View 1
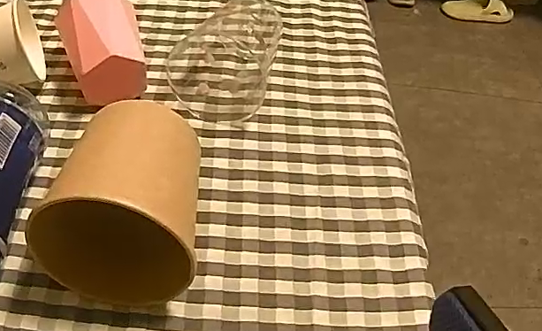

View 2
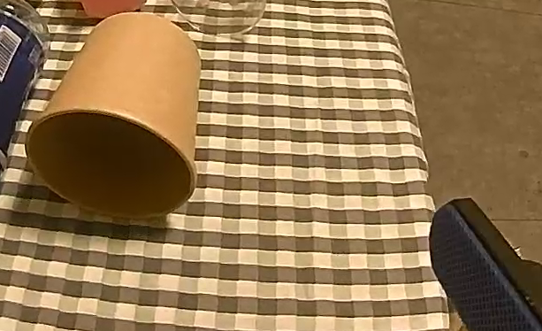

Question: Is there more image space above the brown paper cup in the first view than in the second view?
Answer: Yes.

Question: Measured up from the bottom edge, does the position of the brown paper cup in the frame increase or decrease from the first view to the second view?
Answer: Increase.

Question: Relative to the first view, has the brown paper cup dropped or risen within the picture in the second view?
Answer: Risen.

